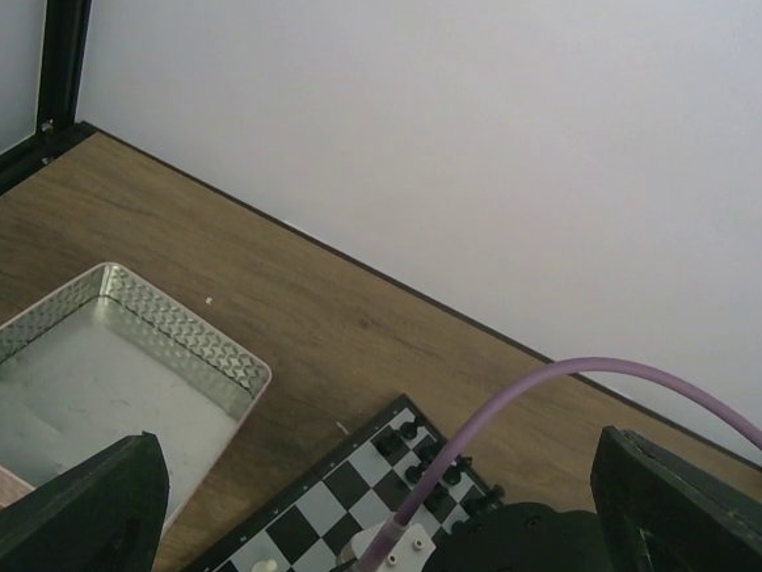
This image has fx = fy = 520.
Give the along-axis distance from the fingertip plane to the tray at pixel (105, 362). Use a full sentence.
In the gripper's forward direction, the gap from the tips to the tray measures 27.6 cm.

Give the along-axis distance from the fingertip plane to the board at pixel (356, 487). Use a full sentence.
In the gripper's forward direction, the gap from the tips to the board measures 24.5 cm.

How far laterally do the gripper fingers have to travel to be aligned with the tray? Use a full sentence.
The lateral offset of the tray from the gripper fingertips is 22.3 cm left.

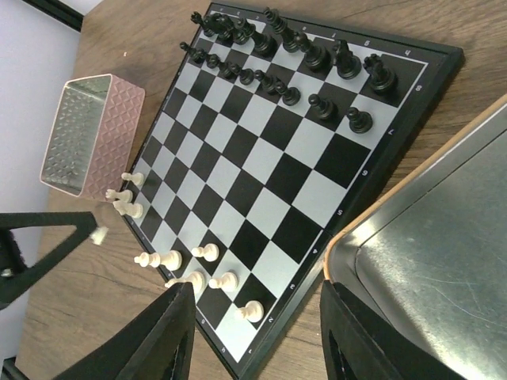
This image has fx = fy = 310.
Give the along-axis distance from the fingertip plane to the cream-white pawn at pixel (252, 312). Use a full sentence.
In the gripper's forward direction, the gap from the tips to the cream-white pawn at pixel (252, 312) measures 10.3 cm.

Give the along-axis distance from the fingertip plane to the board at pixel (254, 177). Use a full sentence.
In the gripper's forward direction, the gap from the tips to the board measures 17.5 cm.

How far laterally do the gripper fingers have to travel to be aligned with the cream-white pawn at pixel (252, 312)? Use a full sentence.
The lateral offset of the cream-white pawn at pixel (252, 312) from the gripper fingertips is 0.3 cm left.

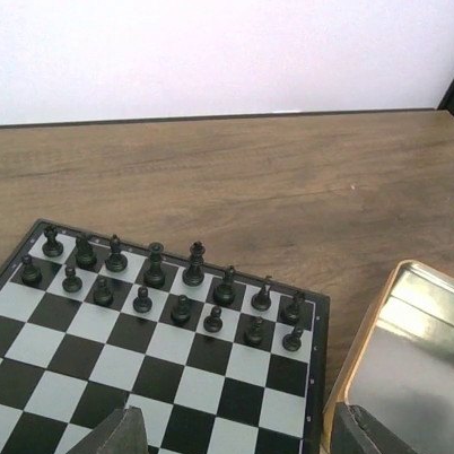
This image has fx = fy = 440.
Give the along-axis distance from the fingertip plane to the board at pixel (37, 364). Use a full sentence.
In the gripper's forward direction, the gap from the tips to the board measures 18.8 cm.

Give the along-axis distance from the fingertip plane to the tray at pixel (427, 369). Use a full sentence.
In the gripper's forward direction, the gap from the tips to the tray measures 25.1 cm.

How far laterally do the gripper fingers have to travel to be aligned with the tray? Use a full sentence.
The lateral offset of the tray from the gripper fingertips is 17.1 cm right.

